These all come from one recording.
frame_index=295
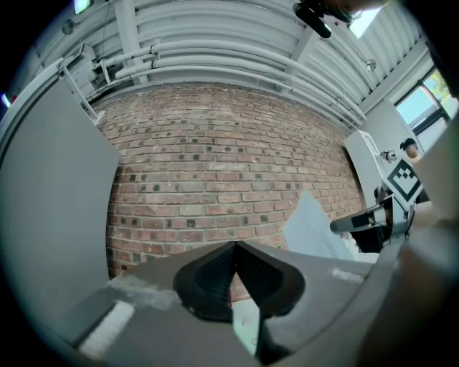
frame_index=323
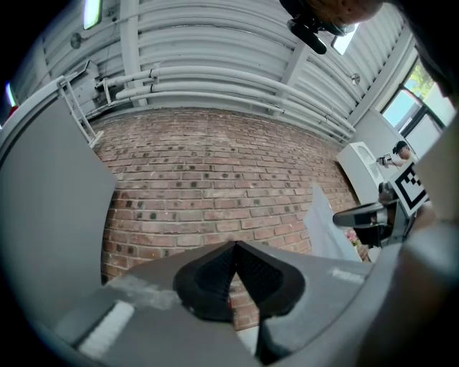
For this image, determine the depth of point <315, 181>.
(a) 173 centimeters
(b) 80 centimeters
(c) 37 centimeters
(b) 80 centimeters
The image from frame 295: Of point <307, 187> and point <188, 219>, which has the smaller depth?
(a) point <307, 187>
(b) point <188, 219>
(b) point <188, 219>
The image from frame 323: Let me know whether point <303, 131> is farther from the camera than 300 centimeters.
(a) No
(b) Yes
(a) No
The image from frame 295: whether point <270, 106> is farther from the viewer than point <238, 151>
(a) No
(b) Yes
(b) Yes
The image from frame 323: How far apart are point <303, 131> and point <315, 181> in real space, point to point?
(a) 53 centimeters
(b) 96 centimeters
(b) 96 centimeters
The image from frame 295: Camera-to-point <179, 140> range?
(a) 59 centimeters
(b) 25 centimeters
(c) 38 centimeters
(a) 59 centimeters
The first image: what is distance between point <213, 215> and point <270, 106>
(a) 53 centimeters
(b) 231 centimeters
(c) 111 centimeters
(c) 111 centimeters
